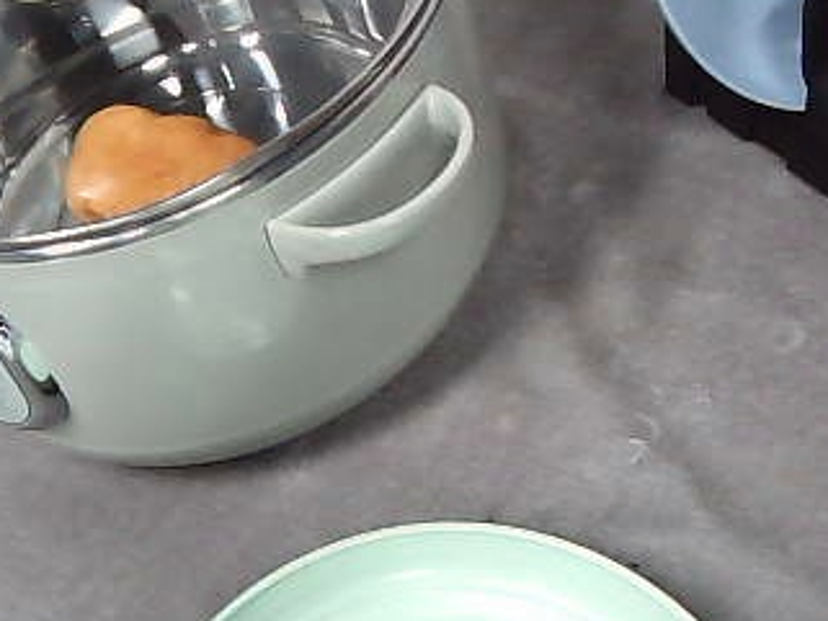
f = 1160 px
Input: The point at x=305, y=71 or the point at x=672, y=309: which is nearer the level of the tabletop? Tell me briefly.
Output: The point at x=672, y=309 is lower.
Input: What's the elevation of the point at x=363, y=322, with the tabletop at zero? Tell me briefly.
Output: Its height is 0.066 m.
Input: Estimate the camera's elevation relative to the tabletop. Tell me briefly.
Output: The camera is at 0.362 m.
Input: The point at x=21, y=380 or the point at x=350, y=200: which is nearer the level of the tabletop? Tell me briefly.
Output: It's the point at x=21, y=380.
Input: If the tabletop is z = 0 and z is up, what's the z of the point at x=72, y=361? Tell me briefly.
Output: It's 0.090 m up.
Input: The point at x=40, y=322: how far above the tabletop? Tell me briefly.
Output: It's 0.108 m up.
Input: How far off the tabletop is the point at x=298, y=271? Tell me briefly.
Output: It's 0.102 m up.
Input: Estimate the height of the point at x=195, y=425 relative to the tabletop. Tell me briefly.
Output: It's 0.049 m up.
